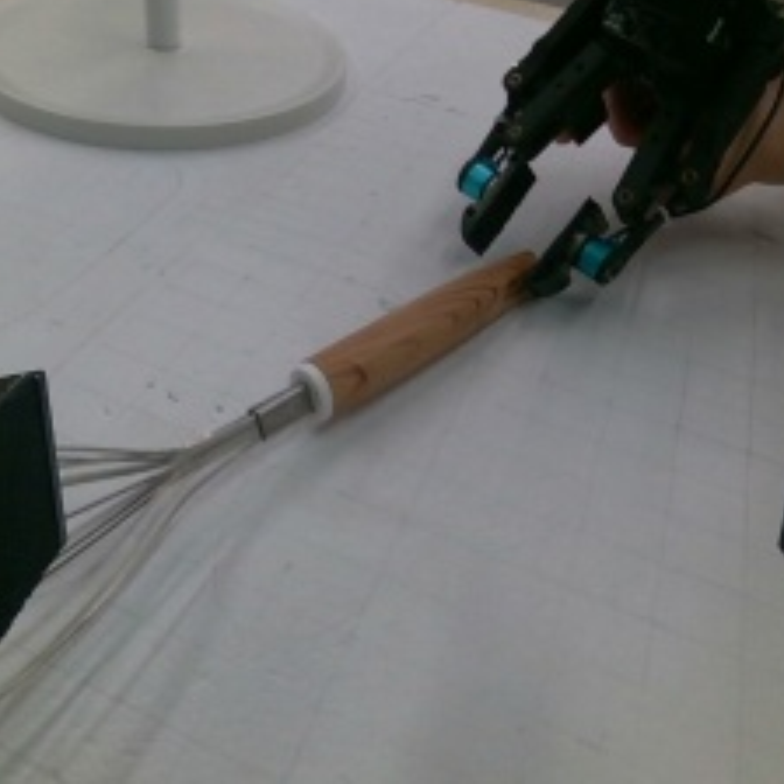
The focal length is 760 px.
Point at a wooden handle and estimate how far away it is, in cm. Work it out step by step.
Position in the image: (369, 362)
Edges: (409, 302), (439, 358)
Span in pixels = √((439 − 409)² + (358 − 302)²) = 64 px
True span ≈ 2.2 cm
Distance = focal length × true span / span in pixels = 760 × 2.2 / 64 = 26.1 cm
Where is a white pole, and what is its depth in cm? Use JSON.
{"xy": [162, 26], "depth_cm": 42.2}
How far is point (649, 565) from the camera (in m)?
0.22
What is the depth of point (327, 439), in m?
0.24
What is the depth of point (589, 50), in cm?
29.5
